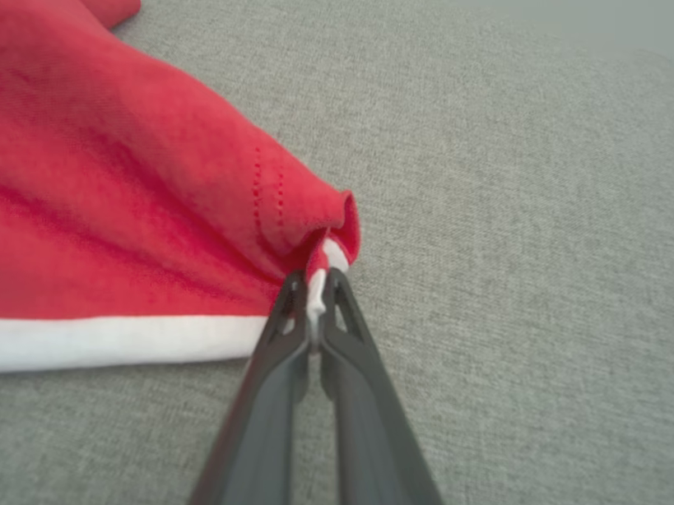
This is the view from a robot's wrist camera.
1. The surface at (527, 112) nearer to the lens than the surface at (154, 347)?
No
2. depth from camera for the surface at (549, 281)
It's roughly 14.0 centimeters from the lens.
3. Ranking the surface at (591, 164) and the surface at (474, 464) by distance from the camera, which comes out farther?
The surface at (591, 164) is the more distant one.
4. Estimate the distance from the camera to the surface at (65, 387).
Maybe 9.3 centimeters.
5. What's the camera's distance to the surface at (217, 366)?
10.4 centimeters or so.
